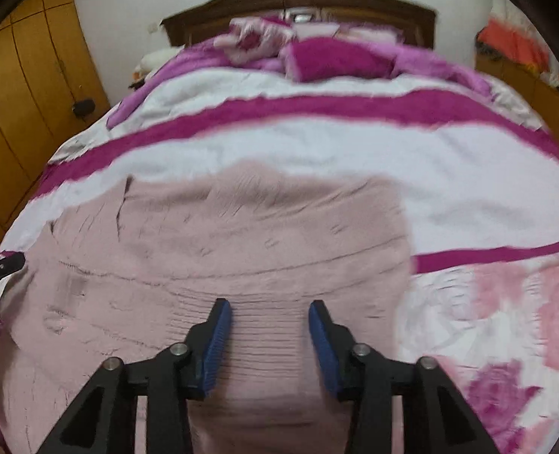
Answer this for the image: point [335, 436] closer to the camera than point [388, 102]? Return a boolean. true
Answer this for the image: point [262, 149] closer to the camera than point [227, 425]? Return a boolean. false
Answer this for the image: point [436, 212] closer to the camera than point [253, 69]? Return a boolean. true
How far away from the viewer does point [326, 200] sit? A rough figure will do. 17 centimetres
